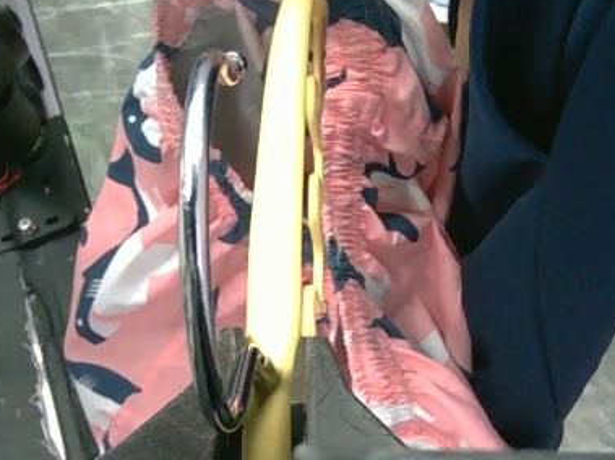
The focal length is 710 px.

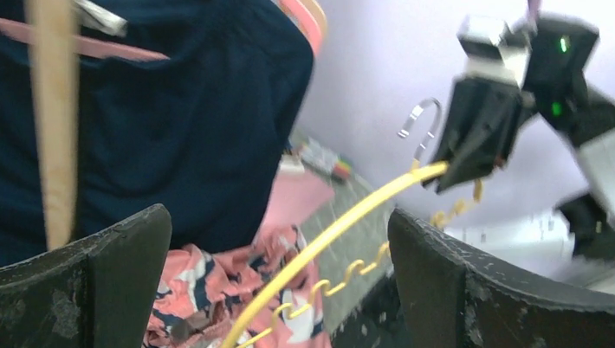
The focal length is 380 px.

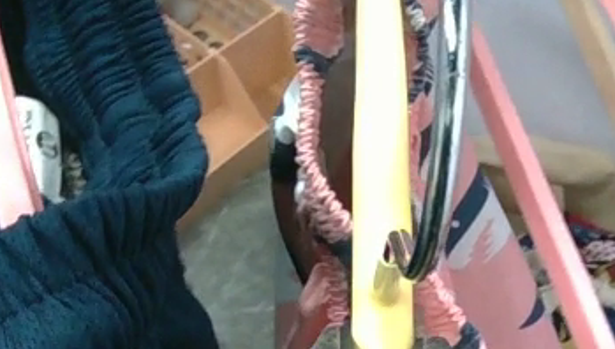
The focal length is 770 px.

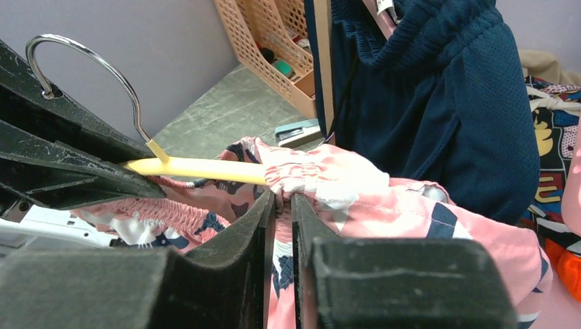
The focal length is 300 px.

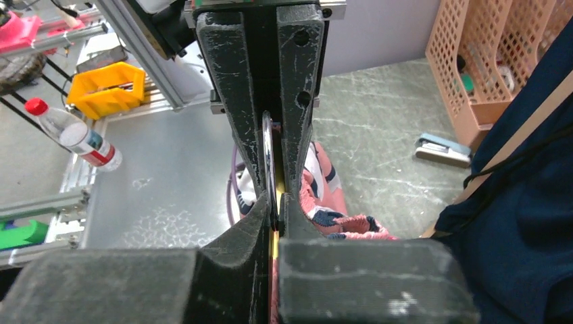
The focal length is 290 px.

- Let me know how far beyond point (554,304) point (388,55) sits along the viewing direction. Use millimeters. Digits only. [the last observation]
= 550
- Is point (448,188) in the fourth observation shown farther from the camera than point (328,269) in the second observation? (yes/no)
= No
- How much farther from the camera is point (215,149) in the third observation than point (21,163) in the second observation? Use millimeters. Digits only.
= 345
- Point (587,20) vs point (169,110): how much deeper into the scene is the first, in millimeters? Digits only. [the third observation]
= 79
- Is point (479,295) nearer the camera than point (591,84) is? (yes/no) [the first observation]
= No
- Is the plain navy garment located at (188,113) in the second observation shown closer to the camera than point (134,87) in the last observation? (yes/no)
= Yes
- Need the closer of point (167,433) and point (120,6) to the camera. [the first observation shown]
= point (167,433)
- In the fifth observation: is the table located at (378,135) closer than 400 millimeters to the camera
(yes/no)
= No
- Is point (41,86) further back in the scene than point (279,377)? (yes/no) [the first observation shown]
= Yes
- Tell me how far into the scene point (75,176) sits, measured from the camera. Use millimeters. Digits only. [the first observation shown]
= 560
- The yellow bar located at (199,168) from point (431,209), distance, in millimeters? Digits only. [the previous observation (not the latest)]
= 122
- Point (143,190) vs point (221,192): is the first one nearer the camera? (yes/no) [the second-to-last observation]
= Yes
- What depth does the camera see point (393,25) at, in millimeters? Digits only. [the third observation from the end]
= 184
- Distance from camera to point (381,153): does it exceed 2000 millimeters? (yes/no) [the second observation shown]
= No
